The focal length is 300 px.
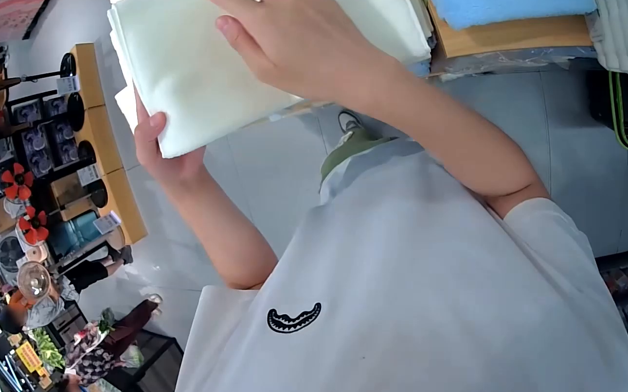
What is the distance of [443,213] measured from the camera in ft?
1.025

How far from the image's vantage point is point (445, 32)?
24.2 centimetres

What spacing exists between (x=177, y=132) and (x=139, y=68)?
0.245 ft

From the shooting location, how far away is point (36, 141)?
1702mm

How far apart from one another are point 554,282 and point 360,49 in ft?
0.819

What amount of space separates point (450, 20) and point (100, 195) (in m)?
2.844

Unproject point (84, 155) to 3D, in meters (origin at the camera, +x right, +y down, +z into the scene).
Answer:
(-2.092, -0.420, 2.141)

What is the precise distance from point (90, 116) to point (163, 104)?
2544mm

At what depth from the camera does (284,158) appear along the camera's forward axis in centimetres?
170.7

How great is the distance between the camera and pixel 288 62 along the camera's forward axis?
0.685 ft

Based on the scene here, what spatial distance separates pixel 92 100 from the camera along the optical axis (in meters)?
1.918

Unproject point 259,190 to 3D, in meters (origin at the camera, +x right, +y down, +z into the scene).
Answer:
(-0.337, -0.034, 1.831)

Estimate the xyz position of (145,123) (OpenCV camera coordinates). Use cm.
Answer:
(-15.9, -7.2, 24.8)

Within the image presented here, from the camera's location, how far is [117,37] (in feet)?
0.667

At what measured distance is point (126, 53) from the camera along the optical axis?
0.213 metres

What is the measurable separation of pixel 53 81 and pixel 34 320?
199.1 cm

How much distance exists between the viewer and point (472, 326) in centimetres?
19.0
